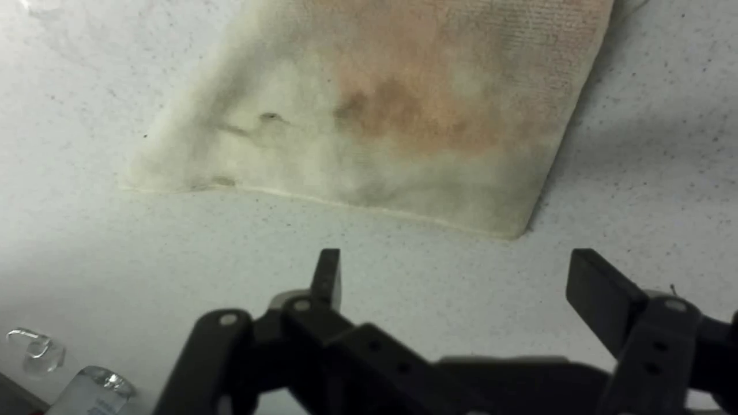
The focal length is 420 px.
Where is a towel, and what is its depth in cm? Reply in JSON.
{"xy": [385, 105], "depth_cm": 23.8}
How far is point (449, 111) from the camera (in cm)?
23.2
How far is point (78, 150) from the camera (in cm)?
31.8
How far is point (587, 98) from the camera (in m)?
0.212
